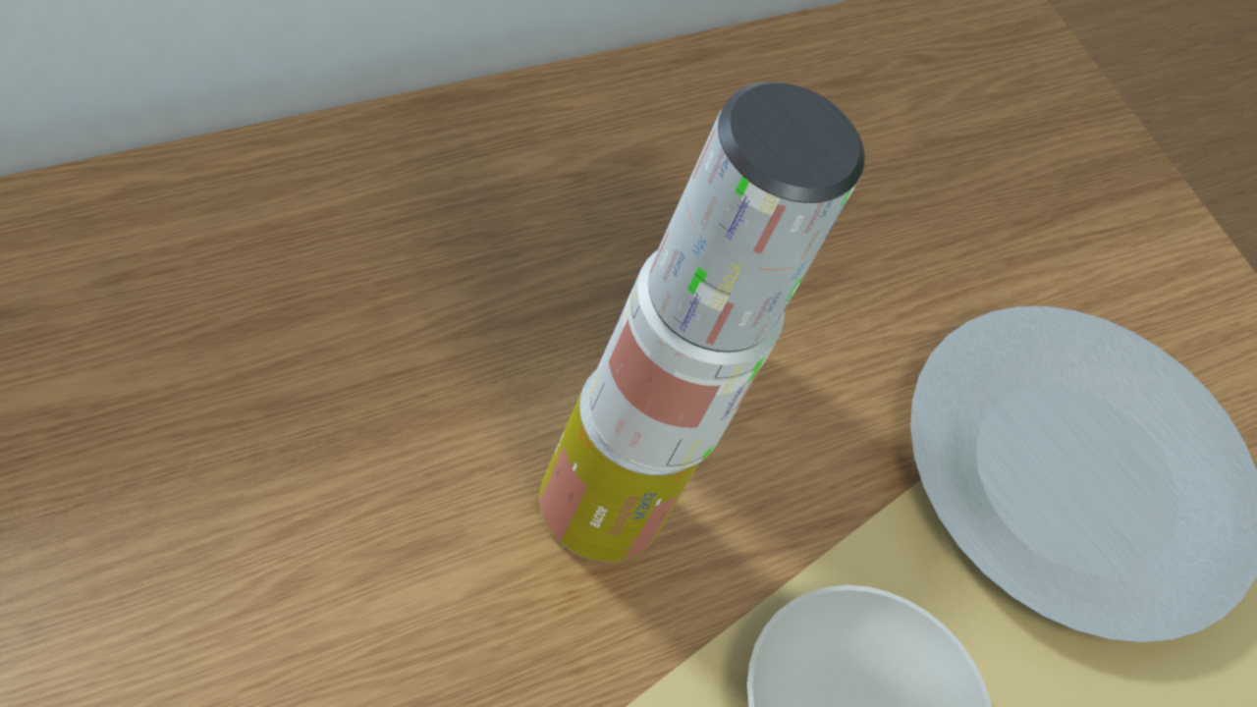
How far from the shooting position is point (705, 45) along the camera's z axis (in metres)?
1.25

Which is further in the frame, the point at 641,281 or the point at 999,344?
the point at 999,344

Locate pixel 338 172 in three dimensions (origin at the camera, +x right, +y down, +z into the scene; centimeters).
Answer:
(-18.4, -11.5, 110.1)

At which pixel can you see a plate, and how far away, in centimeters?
(1087, 473), 111.3 centimeters

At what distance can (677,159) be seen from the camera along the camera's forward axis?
1182 millimetres

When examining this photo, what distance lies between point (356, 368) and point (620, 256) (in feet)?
0.64

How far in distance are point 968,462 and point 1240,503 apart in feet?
0.60

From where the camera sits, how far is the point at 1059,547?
3.528ft

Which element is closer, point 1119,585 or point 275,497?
point 275,497

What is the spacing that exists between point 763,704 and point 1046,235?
0.45 meters

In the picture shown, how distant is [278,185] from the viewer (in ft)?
3.55

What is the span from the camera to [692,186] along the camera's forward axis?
2.508 feet

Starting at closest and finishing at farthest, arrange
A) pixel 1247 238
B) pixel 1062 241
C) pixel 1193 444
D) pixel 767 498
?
pixel 767 498
pixel 1193 444
pixel 1062 241
pixel 1247 238

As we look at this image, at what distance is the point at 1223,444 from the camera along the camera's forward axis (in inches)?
44.84

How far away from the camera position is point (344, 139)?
1117 millimetres

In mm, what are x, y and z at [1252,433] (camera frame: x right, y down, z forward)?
(423, 54, 1178)

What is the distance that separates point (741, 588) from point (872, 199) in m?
0.33

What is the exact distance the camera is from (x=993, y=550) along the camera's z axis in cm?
104.9
